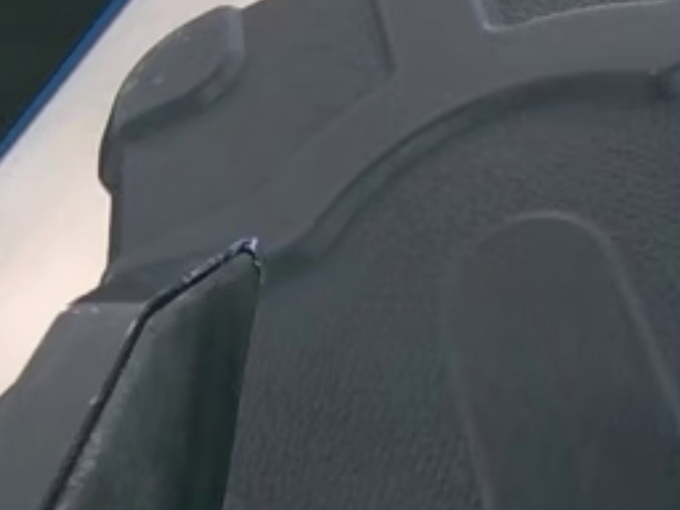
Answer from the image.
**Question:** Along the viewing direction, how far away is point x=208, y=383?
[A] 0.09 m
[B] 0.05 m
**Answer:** A

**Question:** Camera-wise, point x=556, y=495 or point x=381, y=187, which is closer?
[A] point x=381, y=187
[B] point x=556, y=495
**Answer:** B

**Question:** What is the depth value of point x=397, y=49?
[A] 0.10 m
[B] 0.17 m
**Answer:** B

